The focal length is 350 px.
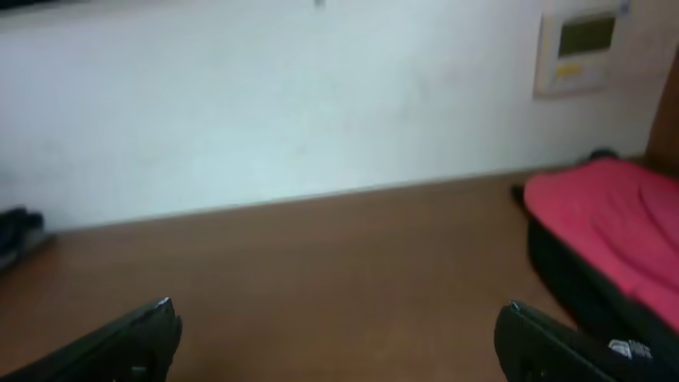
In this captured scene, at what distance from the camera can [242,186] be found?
66.9 cm

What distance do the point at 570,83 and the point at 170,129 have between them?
27.54 inches

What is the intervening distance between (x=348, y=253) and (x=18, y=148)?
2.115 feet

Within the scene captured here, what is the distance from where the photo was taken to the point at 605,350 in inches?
2.53

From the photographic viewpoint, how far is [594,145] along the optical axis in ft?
2.077

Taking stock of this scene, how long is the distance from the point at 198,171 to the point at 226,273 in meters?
0.242

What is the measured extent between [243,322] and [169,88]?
0.415 m

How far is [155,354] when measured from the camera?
8.4 cm

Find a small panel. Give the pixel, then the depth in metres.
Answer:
(578, 48), 0.549 metres

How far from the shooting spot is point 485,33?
0.549 meters

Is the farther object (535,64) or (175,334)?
(535,64)

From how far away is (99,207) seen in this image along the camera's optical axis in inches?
27.15

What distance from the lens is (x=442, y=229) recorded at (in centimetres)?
51.5

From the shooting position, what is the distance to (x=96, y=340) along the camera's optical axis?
0.218ft

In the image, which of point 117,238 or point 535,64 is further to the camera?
point 117,238

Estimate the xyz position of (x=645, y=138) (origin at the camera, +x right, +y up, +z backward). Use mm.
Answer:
(569, 95, -627)

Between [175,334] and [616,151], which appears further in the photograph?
[616,151]

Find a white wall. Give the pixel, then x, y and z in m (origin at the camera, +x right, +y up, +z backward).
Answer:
(265, 96), at (-0.122, 0.162, -0.593)

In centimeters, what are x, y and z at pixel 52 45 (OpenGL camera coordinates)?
(-46.2, 23.6, -55.6)
